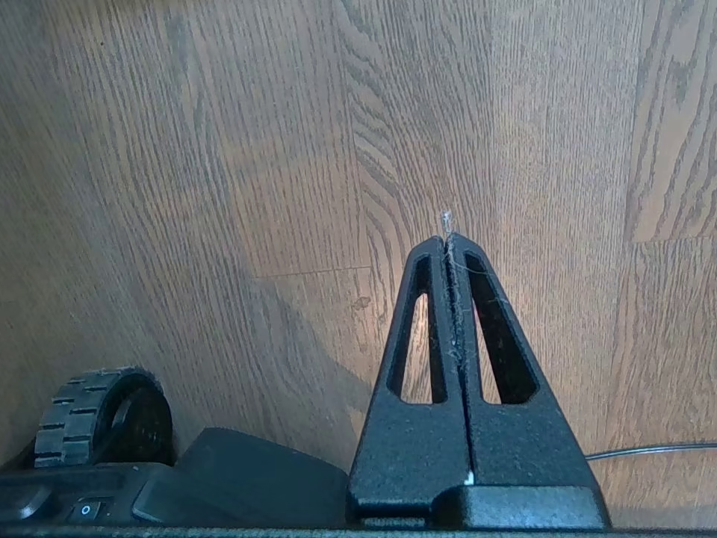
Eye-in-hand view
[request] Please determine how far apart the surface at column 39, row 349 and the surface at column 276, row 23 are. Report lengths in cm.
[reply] That's roughly 43.5 cm.
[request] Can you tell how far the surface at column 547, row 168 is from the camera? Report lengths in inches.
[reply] 16.6 in or so.
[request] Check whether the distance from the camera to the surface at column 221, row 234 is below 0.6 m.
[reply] Yes.
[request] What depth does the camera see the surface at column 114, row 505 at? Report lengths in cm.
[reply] That's 36.5 cm.
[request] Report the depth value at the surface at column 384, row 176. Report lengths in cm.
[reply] About 44.5 cm from the camera.
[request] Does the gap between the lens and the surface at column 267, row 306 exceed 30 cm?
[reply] Yes.
